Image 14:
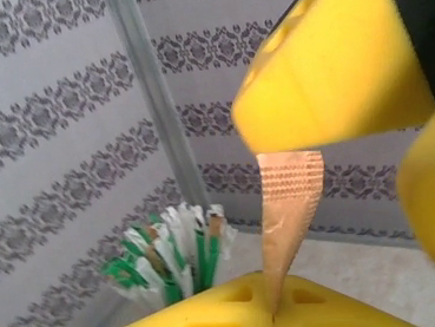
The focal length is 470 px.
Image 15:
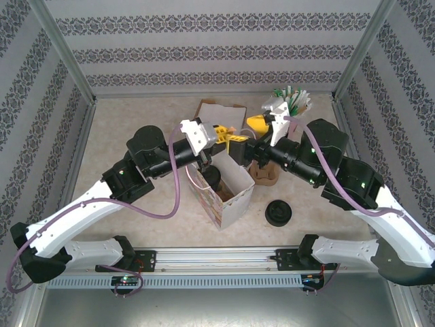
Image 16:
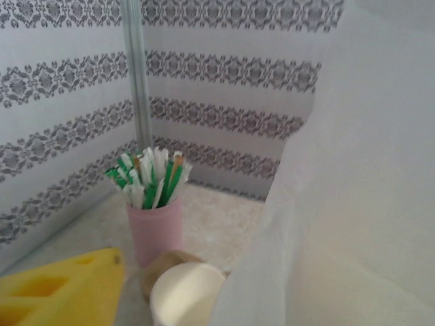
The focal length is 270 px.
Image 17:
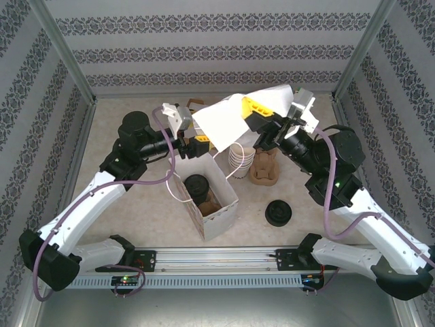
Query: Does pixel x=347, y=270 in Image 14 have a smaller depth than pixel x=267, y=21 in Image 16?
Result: nope
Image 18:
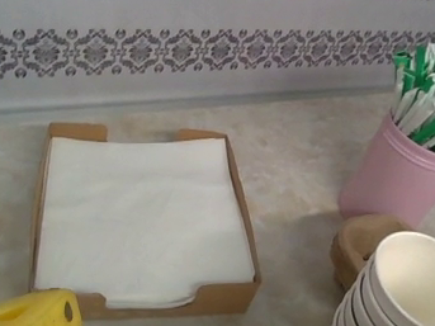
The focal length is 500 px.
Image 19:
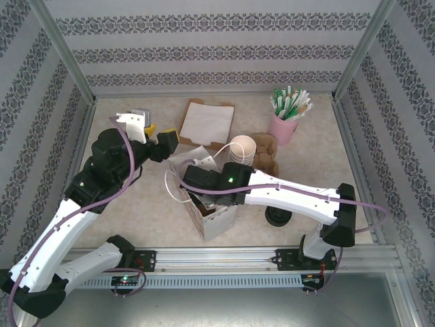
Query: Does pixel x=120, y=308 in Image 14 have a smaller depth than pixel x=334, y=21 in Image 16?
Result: nope
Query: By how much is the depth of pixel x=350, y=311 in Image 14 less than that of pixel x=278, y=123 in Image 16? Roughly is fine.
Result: 63 cm
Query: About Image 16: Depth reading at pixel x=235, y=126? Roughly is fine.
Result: 76 cm
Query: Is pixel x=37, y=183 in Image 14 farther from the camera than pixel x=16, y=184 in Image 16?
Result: yep
